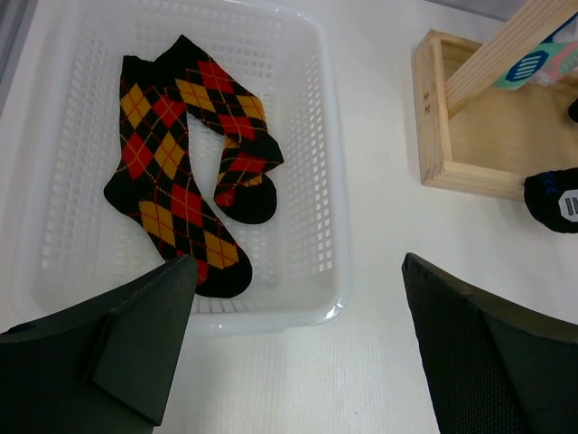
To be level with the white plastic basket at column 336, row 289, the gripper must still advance 7 cm.
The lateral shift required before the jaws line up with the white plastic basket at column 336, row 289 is 4 cm to the right.
